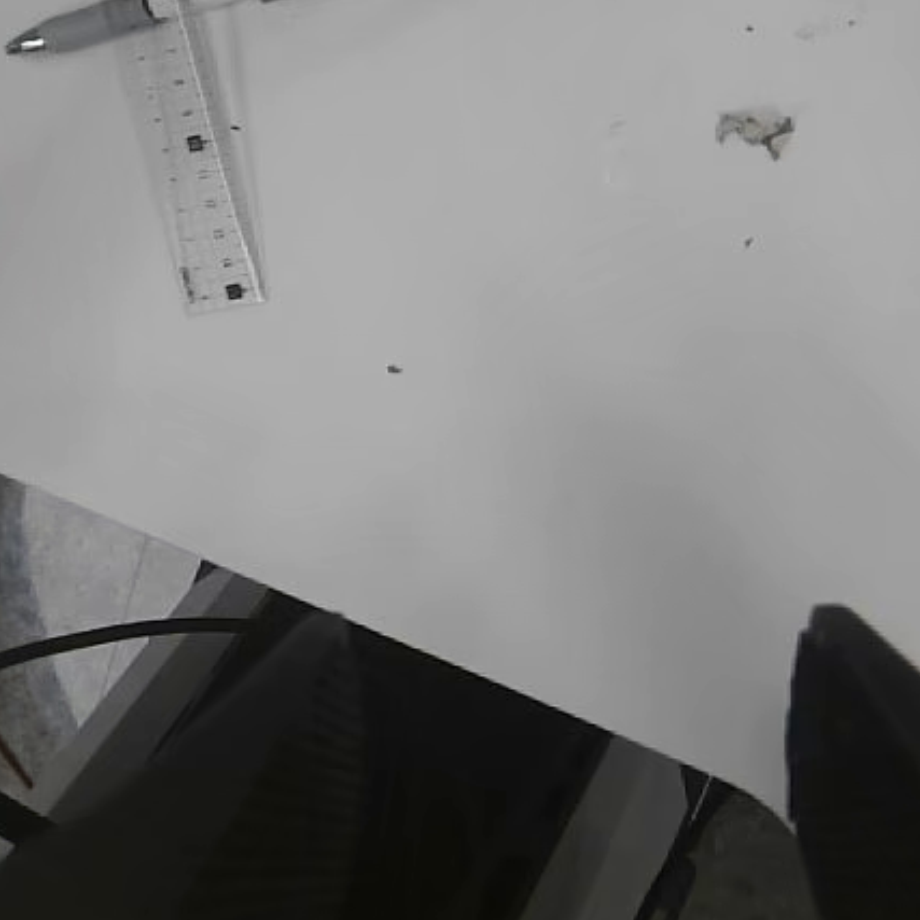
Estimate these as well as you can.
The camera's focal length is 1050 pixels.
The paper scrap lies ahead of the gripper tips, along the gripper axis, by 24.0cm.
The sideways correction needed to align the end effector with the paper scrap is 6.3cm to the right.
In the wrist view, the vertical jog that puts the tool tip in line with the paper scrap is 1.8cm up.
